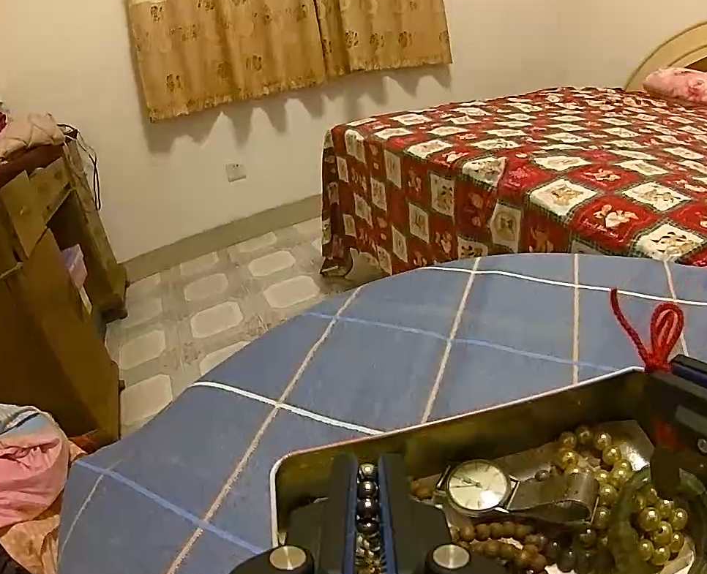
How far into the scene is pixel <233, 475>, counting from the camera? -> 23.3 cm
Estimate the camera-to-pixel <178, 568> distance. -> 18.1 cm
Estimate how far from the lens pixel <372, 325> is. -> 33.6 cm
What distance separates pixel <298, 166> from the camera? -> 220.9 cm
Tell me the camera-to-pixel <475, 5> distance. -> 211.5 cm
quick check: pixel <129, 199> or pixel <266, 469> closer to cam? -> pixel <266, 469>
